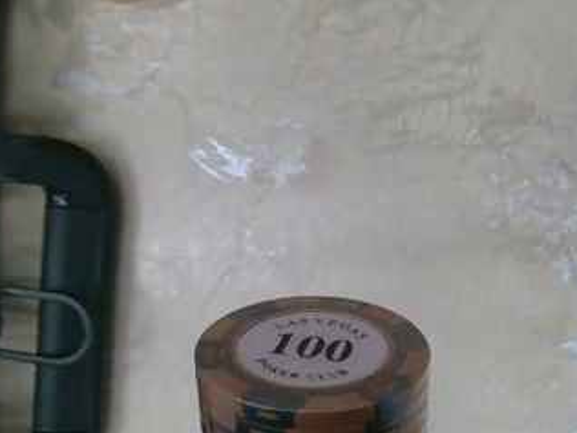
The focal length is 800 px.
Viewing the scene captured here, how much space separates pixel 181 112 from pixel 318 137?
56 millimetres

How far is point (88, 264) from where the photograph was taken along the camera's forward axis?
30.6 cm

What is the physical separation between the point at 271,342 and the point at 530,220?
0.17 metres

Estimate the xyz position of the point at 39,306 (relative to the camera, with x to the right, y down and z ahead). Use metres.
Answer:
(-0.096, 0.035, 0.309)

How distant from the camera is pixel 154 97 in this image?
1.039 feet

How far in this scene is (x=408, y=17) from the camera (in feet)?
0.94

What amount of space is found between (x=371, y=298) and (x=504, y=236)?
53 mm

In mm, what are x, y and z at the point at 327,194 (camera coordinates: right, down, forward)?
(15, -8, 296)

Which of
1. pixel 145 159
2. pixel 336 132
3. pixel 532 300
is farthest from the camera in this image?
pixel 145 159

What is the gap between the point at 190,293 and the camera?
31.4 centimetres

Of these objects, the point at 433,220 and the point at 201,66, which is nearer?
the point at 433,220

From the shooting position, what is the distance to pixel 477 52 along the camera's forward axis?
0.914 ft

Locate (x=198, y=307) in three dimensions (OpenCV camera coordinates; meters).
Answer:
(-0.035, 0.036, 0.313)

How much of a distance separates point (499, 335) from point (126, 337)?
148 mm

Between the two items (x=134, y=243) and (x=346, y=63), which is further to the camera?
(x=134, y=243)

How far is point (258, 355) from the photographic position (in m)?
0.13

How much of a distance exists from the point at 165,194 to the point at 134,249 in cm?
2.6

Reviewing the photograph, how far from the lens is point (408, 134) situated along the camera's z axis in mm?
287

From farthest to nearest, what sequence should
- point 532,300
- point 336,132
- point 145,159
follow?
point 145,159
point 336,132
point 532,300

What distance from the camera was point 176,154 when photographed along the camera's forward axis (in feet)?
1.03

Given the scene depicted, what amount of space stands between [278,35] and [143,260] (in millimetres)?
102

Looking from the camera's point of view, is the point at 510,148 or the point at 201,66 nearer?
the point at 510,148

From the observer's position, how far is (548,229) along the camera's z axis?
27.2 cm
